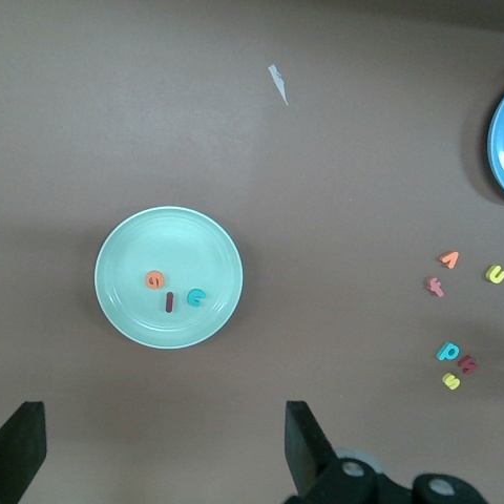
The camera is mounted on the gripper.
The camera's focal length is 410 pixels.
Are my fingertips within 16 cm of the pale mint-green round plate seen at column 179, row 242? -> No.
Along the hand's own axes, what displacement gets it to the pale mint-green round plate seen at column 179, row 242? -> 0.9 cm left / 4.7 cm up / 39.9 cm forward.
